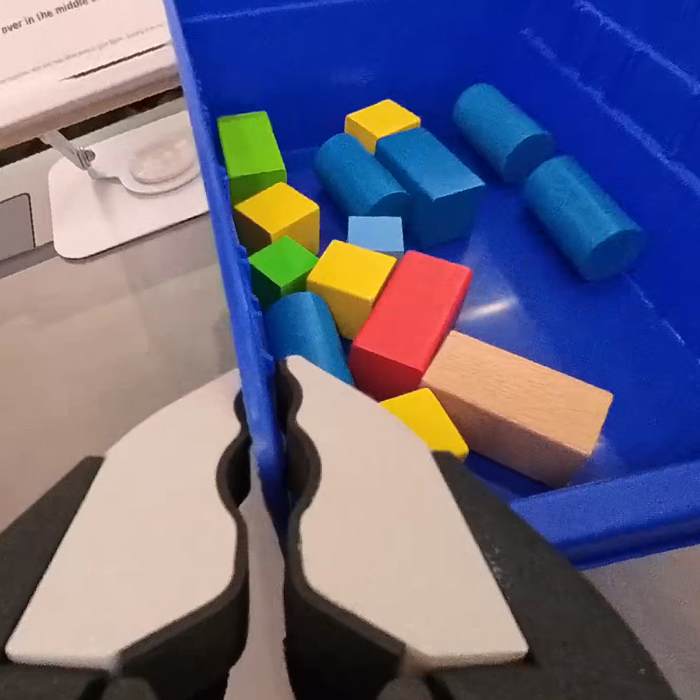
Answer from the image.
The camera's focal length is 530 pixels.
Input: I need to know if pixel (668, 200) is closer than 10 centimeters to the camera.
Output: Nope
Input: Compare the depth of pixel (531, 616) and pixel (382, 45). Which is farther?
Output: Pixel (382, 45)
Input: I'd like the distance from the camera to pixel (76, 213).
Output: 46.4 centimeters
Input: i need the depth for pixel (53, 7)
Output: 31.9 centimeters
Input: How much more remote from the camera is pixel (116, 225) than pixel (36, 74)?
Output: 12.5 centimeters
